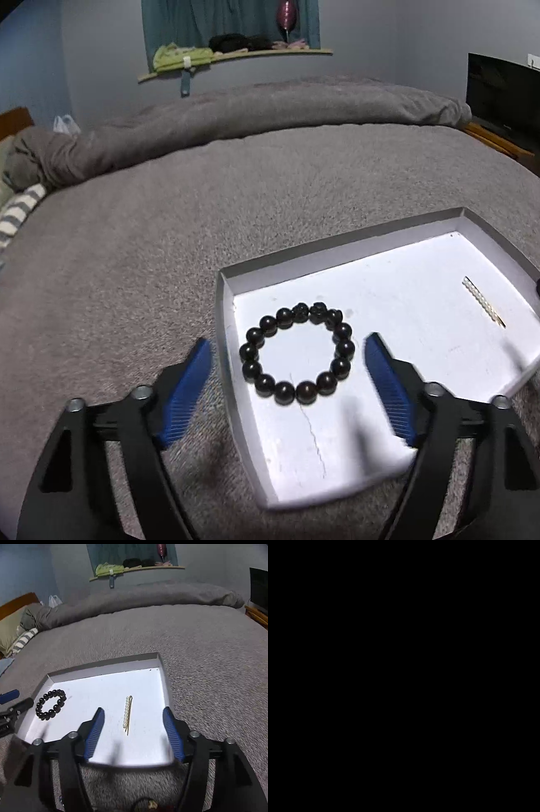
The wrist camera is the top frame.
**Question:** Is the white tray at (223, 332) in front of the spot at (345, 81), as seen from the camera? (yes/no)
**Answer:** Yes

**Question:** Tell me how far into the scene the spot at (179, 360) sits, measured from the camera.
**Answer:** 19.4 centimetres

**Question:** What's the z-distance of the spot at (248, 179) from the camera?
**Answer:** 41.7 centimetres

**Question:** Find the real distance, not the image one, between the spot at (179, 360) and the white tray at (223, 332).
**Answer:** 5.2 centimetres

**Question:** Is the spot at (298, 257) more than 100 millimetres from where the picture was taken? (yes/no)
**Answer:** Yes

